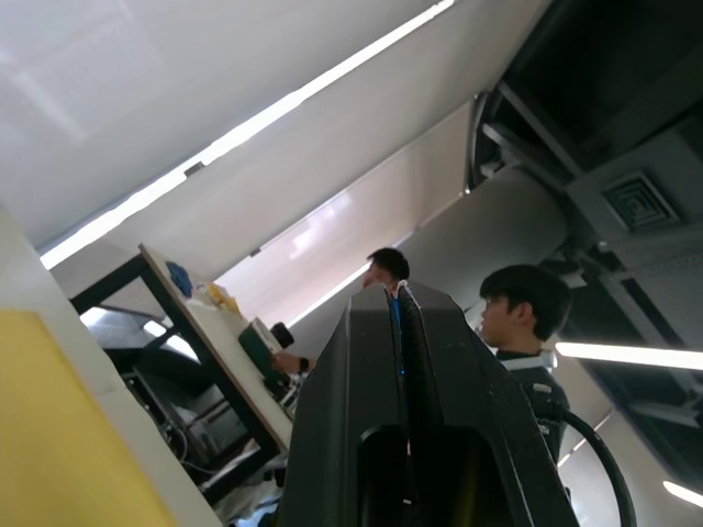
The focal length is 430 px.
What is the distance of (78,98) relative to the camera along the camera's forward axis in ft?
3.012

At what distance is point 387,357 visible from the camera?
68mm

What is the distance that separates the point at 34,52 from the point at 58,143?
0.776 feet

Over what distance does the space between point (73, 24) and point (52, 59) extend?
82 mm

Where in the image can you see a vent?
(636, 202)

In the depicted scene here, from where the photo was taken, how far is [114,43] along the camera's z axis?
0.869 m

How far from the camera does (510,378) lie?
0.068 meters

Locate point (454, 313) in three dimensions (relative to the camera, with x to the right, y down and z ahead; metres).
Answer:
(0.019, 0.009, 0.079)

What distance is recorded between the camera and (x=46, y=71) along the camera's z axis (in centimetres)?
83.1

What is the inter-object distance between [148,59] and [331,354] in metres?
1.083

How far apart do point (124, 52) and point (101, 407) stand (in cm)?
72.9

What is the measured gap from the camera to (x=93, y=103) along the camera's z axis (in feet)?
3.122

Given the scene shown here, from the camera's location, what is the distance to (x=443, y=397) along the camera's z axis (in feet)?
0.203

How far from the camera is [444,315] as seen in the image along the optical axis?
0.254 ft

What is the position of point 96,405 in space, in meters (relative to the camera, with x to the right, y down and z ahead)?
(-0.308, 0.176, 0.525)
